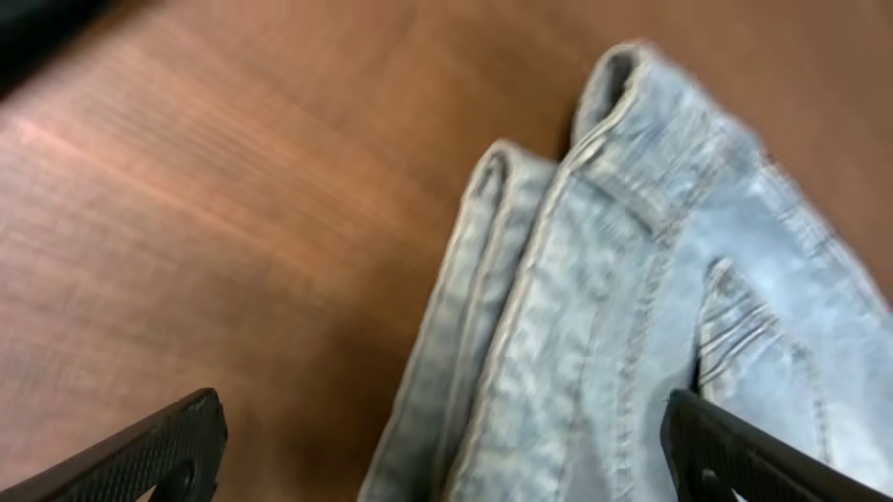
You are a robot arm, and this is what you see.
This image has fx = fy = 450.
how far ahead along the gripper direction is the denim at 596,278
approximately 88mm
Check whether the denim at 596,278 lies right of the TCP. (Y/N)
Y
